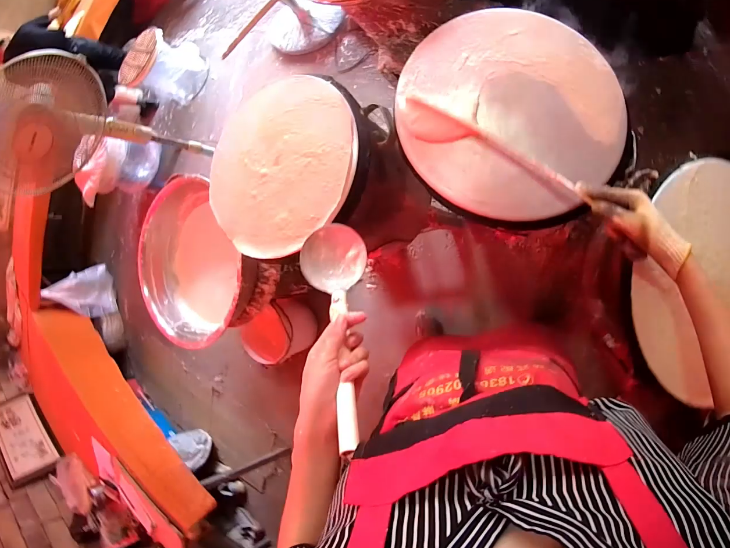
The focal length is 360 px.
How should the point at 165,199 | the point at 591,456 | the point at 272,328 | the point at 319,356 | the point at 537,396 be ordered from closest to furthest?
1. the point at 591,456
2. the point at 537,396
3. the point at 319,356
4. the point at 165,199
5. the point at 272,328

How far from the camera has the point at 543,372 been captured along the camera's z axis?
41.3 centimetres

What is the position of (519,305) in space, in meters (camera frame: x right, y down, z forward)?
(0.590, 0.116, 1.277)

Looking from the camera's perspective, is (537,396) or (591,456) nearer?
(591,456)

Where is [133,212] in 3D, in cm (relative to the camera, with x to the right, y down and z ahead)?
(-173.7, -47.2, 225.6)

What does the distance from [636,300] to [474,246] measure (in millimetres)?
939

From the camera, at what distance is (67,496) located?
1.215 m

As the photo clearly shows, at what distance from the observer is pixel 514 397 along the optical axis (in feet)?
0.905

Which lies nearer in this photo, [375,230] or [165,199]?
[375,230]

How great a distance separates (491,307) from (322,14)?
65.44 inches

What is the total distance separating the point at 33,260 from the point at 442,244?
8.617 feet

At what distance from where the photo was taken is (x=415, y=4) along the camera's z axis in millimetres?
624

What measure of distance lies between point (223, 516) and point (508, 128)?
2500 millimetres

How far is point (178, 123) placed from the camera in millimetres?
2037

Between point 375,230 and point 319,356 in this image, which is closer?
point 319,356

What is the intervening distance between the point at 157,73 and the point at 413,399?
2.407 metres

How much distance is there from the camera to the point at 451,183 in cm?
52.7

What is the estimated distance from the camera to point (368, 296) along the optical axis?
150.0 cm

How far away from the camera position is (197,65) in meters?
1.886

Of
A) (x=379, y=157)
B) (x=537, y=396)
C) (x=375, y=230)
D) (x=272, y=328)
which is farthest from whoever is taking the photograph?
(x=272, y=328)

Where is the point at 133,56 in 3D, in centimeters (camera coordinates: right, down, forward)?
(-135.8, -129.6, 149.0)

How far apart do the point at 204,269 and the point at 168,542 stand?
1.172 metres

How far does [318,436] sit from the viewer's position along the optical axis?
14.01 inches
